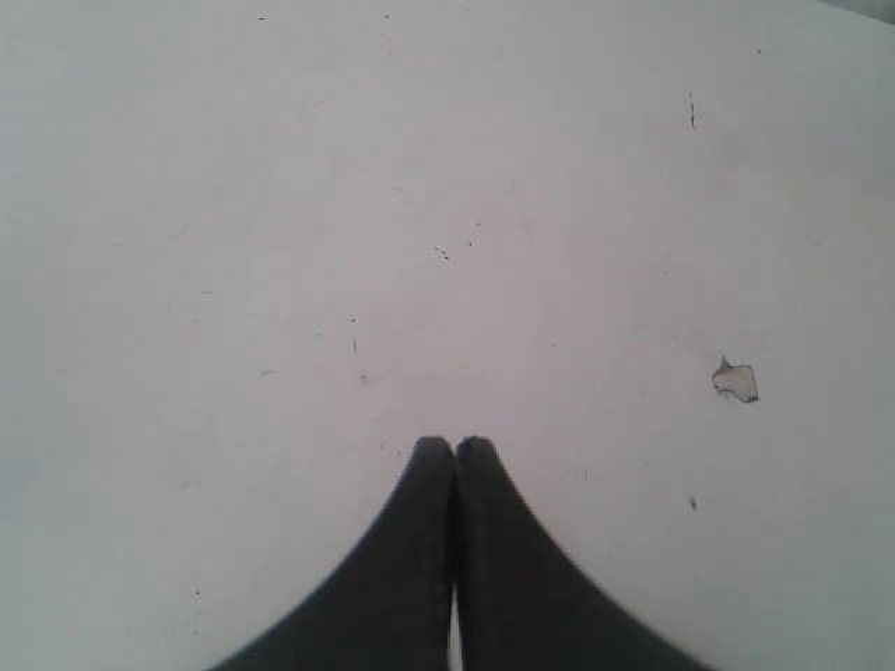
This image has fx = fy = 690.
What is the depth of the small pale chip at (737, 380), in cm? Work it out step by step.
True size ≈ 1.9 cm
Endpoints: (714, 374), (755, 386)
Apparent size = √((755 − 714)² + (386 − 374)²) = 43 px
Distance from the camera = focal length × true size ÷ apparent size = 690 × 1.9 ÷ 43 = 30.5 cm
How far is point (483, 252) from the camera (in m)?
0.329
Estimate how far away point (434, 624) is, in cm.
6.6
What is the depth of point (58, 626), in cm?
19.6
